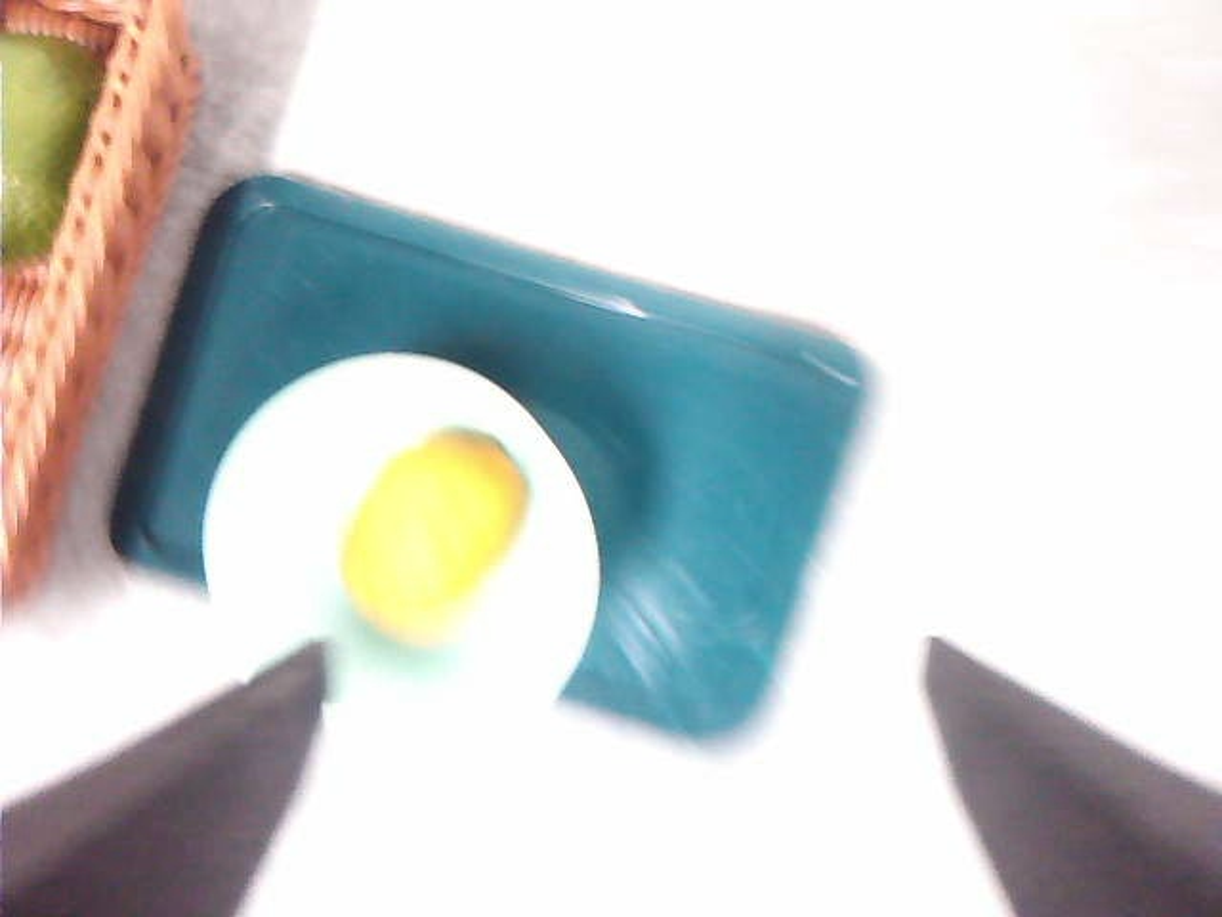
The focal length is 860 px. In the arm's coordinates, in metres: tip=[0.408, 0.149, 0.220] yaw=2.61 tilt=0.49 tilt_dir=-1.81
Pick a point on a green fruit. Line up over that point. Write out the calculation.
Green fruit: pixel (52, 77)
Spot straight below the gripper: (704, 588)
Gap right in the image: about -0.207 m
Gap up in the image: about 0.163 m
Image right, in the arm's axes = (cos(yaw), sin(yaw)) = (cos(2.61), sin(2.61)) = (-0.862, 0.507)
Image up, in the arm's axes = (-sin(yaw), cos(yaw)) = (-0.507, -0.862)
Move = gap right * image right + gap up * image up = -0.207 * (-0.862, 0.507) + 0.163 * (-0.507, -0.862) = (0.096, -0.245) m
Target = tip + move = (0.408, 0.149) + (0.096, -0.245) = (0.504, -0.096) m
Distance to move = sqrt(0.096^2 + (-0.245)^2) = 0.263 m
Already lined up (within 0.02 m)? 0.263 >= 0.02, so no
